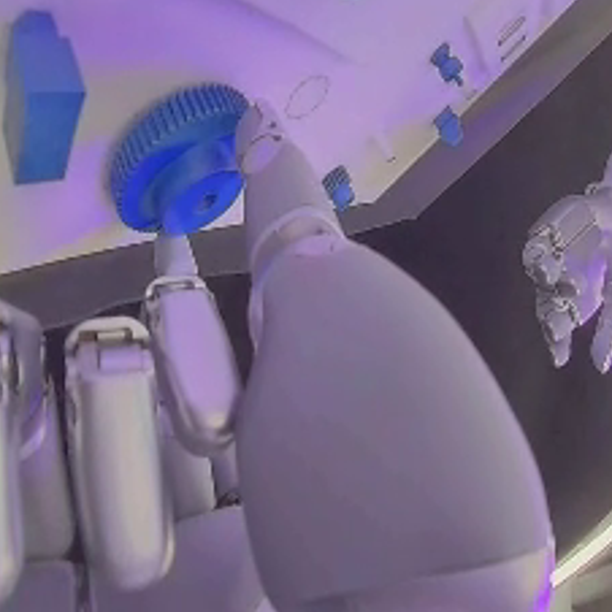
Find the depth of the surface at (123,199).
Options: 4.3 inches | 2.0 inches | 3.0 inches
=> 4.3 inches
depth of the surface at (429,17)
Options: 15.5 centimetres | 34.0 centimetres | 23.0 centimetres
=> 15.5 centimetres
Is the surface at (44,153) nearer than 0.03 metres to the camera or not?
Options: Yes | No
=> No
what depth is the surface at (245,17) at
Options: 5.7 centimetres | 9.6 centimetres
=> 9.6 centimetres
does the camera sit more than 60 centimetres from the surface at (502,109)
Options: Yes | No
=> No
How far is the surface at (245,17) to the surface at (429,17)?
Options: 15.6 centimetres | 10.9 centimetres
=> 10.9 centimetres
